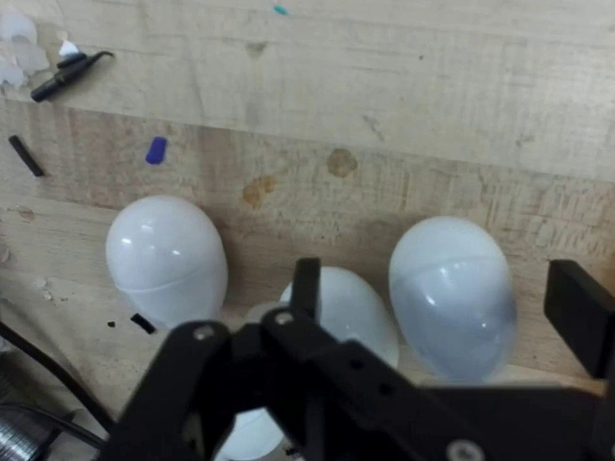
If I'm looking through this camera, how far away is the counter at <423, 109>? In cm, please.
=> 17.6 cm
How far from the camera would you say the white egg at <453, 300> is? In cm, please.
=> 15.5 cm
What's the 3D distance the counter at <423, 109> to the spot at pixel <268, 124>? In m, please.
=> 0.063 m
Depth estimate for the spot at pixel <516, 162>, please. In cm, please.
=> 17.5 cm
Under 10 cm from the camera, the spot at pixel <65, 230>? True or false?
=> false
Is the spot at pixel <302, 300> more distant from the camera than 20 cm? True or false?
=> false
